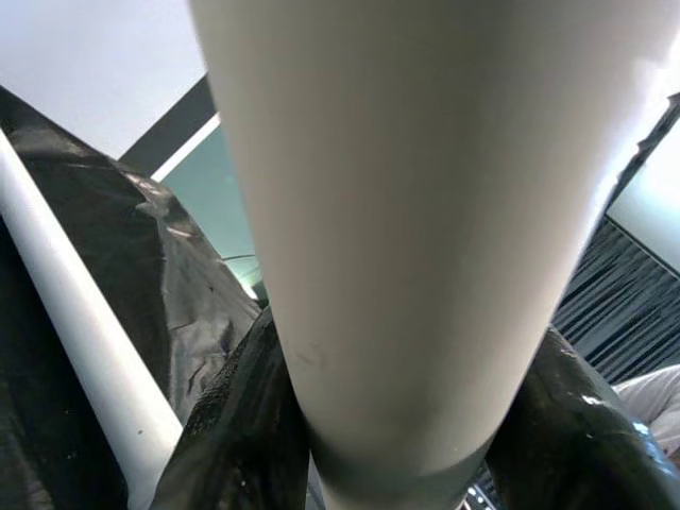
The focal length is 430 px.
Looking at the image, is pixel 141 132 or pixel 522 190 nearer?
pixel 522 190

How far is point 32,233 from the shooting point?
254 millimetres

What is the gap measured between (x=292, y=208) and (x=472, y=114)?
0.067ft

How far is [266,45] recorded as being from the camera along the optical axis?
0.037m

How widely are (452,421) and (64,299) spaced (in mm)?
249

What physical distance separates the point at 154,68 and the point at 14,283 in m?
0.439

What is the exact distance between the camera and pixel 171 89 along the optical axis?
628 millimetres

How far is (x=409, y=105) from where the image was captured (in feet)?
0.120

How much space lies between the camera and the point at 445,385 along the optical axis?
5.2cm

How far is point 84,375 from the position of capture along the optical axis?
223 mm

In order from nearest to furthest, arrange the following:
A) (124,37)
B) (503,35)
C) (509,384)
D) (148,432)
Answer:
1. (503,35)
2. (509,384)
3. (148,432)
4. (124,37)

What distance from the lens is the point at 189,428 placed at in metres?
0.061

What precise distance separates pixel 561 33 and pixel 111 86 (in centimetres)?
65.2

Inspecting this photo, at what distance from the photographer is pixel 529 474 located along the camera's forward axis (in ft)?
0.201

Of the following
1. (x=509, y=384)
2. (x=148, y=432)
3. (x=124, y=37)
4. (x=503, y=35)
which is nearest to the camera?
(x=503, y=35)

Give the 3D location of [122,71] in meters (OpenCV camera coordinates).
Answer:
(-0.291, -0.236, 0.558)

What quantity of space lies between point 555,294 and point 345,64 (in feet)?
0.127

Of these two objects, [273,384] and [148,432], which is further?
[148,432]

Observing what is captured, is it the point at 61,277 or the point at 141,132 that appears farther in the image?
the point at 141,132

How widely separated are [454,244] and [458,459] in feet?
0.115

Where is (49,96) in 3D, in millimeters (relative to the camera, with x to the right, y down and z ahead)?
(-357, -189, 516)

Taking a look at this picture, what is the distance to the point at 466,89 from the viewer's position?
0.117 feet

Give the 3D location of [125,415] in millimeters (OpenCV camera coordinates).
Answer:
(-112, 83, 219)
